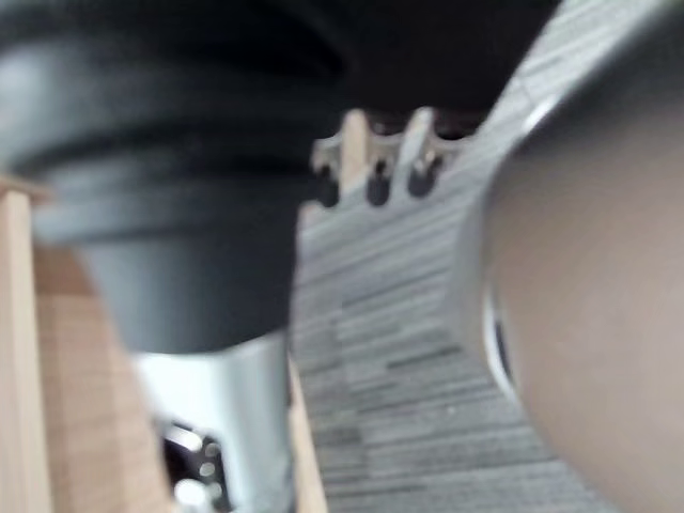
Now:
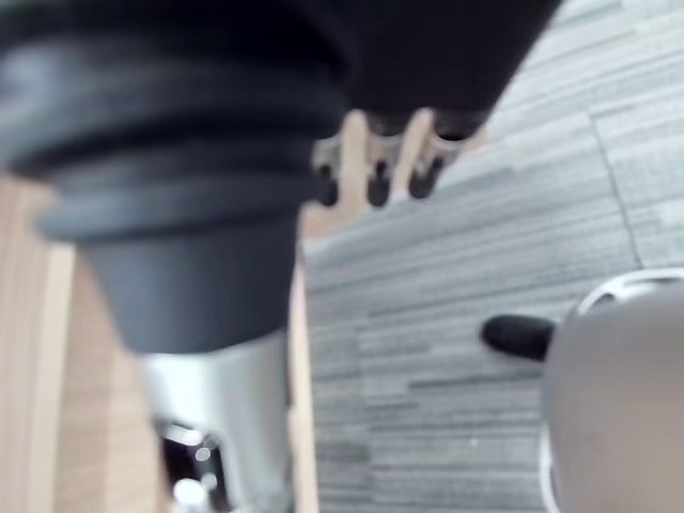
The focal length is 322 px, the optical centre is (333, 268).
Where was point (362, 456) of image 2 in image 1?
[354, 438]
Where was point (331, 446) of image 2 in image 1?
[326, 433]
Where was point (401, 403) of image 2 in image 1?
[382, 384]
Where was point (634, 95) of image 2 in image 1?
[561, 51]
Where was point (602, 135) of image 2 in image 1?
[534, 97]
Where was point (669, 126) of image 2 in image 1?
hidden
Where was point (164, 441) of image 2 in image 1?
on the gripper
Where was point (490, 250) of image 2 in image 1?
[443, 227]
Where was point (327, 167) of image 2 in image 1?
on the gripper
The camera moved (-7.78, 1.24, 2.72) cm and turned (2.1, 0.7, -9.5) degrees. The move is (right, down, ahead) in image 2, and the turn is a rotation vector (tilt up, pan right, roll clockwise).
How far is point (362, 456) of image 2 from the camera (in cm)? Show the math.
Same point in image 1: (354, 438)
Lens distortion: small
With the camera's turn undone = (354, 438) rotated by (-2.1, -0.7, 9.5) degrees = (321, 454)
Parallax in x = 321 - 362 = -41 px
Pixels from centre = 321 - 333 = -12 px
Depth = (focal length * move right - pixels from centre * move ahead) / parallax = (322 * (-7.78) - (-12) * 2.72) / (-41) = (-2505.16 - (-32.64)) / (-41) = -2472.52 / (-41) = 60.3 cm
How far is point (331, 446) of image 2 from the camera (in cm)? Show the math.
Same point in image 1: (326, 433)
Lens distortion: small
With the camera's turn undone = (326, 433) rotated by (-2.1, -0.7, 9.5) degrees = (293, 444)
Parallax in x = 293 - 331 = -38 px
Pixels from centre = 293 - 333 = -40 px
Depth = (focal length * move right - pixels from centre * move ahead) / parallax = (322 * (-7.78) - (-40) * 2.72) / (-38) = (-2505.16 - (-108.8)) / (-38) = -2396.36 / (-38) = 63.1 cm
